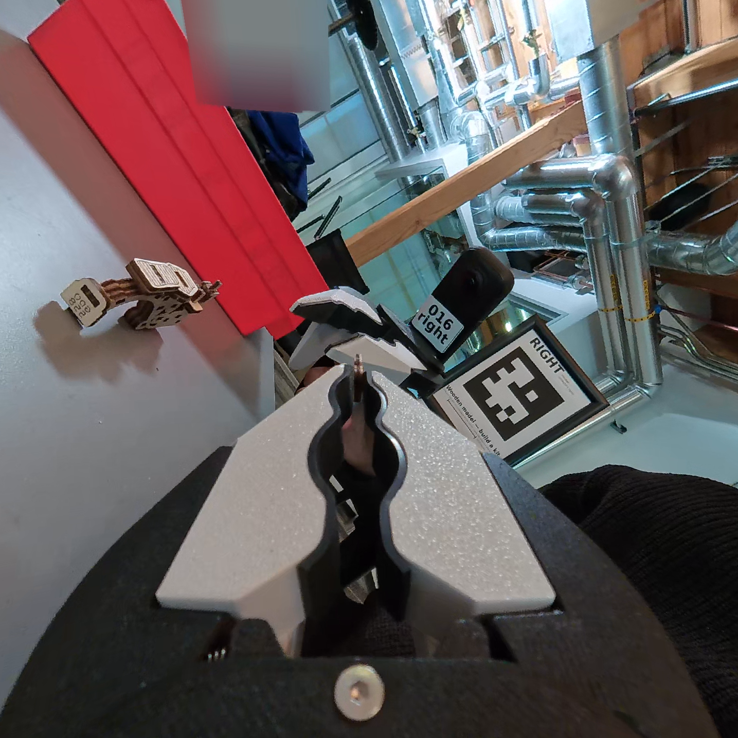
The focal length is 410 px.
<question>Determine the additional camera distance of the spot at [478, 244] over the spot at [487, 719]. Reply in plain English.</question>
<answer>The spot at [478, 244] is farther by 443.2 cm.</answer>
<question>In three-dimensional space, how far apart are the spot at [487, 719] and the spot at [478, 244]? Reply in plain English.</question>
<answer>The distance is about 475.3 cm.</answer>
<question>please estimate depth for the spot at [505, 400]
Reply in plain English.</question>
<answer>Its depth is about 89.0 cm.</answer>
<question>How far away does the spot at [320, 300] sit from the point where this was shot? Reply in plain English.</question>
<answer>22.1 cm.</answer>
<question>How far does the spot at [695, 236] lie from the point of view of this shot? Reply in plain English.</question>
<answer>The camera is 248.1 cm from the spot at [695, 236].</answer>
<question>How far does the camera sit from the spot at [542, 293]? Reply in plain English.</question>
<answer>389.3 cm, roughly.</answer>
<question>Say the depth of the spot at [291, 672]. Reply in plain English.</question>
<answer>4.8 cm or so.</answer>
